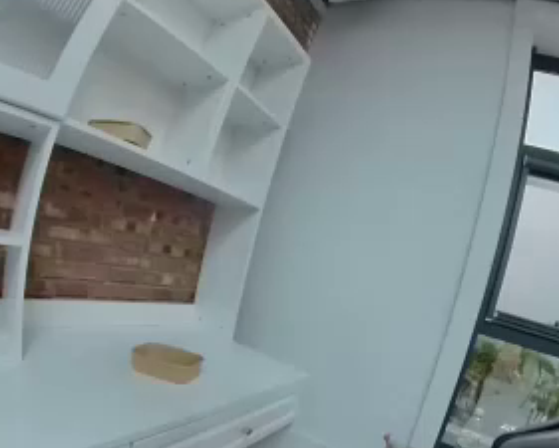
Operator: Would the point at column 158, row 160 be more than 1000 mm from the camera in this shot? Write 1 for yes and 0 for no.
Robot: 0
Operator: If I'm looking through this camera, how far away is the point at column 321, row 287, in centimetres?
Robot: Close to 129.4 cm.
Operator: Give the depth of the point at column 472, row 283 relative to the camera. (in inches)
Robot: The point at column 472, row 283 sits about 36.9 in away.
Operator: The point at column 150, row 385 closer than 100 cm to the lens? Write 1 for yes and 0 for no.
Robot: 1
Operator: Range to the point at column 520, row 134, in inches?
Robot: 39.1 in, roughly.
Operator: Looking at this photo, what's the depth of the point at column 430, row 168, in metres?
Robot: 1.169 m.
